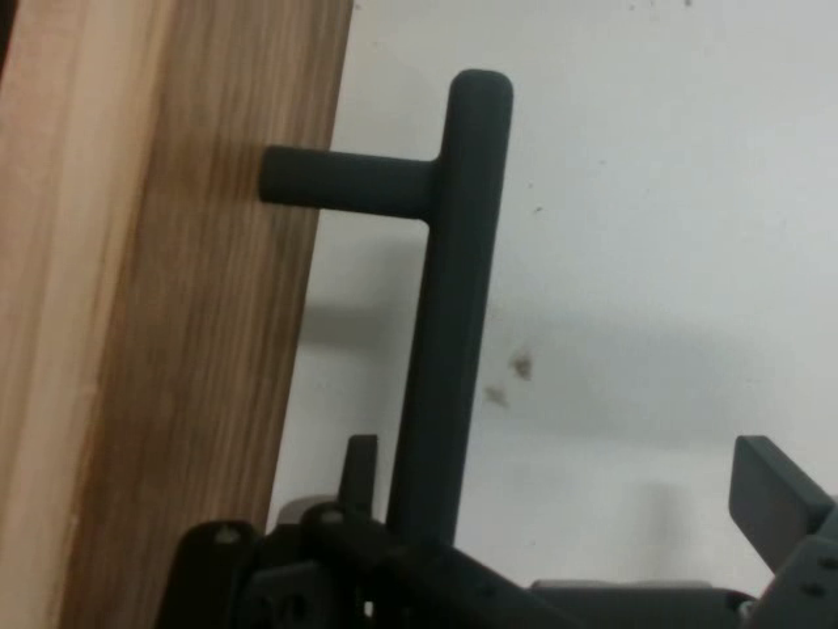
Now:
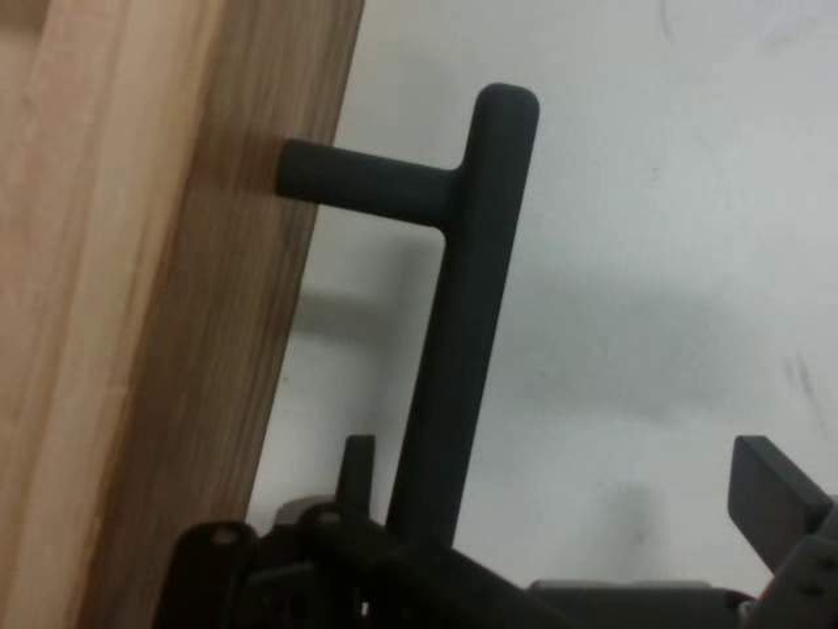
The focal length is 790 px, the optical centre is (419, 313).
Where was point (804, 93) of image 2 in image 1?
out of view
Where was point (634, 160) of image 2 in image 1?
out of view
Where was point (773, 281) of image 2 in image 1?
out of view
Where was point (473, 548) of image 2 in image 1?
out of view
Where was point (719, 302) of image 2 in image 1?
out of view
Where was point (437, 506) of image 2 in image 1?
moved
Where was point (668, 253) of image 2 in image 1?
out of view
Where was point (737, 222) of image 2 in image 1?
out of view
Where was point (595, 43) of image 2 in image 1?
out of view
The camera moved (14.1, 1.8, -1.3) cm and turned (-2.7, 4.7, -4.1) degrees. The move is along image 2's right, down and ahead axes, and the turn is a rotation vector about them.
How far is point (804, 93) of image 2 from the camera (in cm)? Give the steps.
Match in image 1: out of view, so can't triangulate
Estimated depth ≈ 25.3 cm
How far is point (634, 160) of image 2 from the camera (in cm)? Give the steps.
Match in image 1: out of view, so can't triangulate
Estimated depth ≈ 25.3 cm
